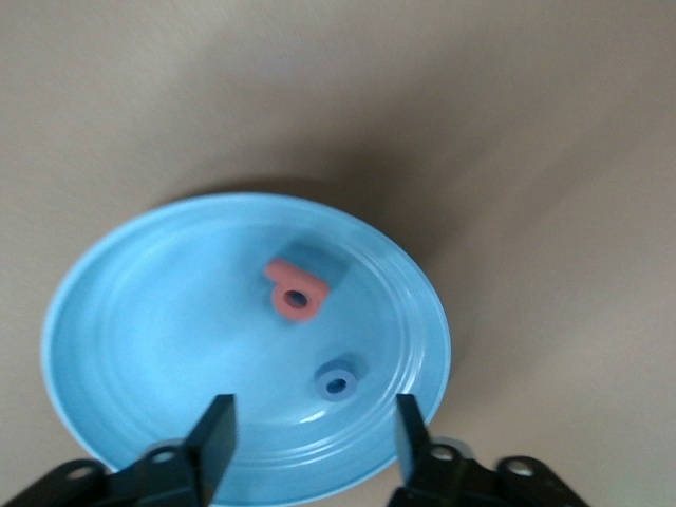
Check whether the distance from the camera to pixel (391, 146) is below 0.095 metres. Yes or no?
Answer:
no
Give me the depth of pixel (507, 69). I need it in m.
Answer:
0.178 metres
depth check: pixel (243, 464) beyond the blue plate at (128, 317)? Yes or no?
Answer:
yes
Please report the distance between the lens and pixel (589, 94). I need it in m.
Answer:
0.187 metres
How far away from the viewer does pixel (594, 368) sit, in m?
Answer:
0.258 metres
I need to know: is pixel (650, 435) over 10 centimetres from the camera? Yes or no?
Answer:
yes
